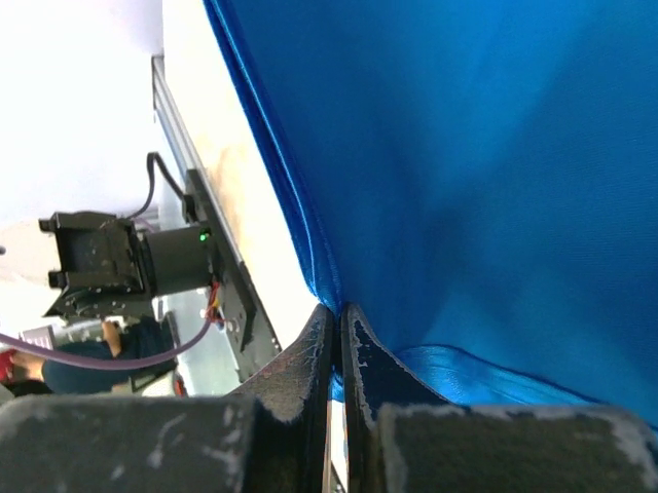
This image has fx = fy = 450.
From where the camera sits, does pixel (629, 278) lie nearer than pixel (386, 295)?
yes
From where the camera sits, does pixel (255, 221) lie nearer than pixel (645, 152)?
no
From where the camera sits, does pixel (368, 175) lie nearer than pixel (386, 385)?
no
How far away does pixel (106, 42) sit from the point where this was shot? In inches, please. Number only.
22.1
Tell me how far it is between pixel (255, 221) and pixel (645, 152). In inches, please. Number only.
11.0
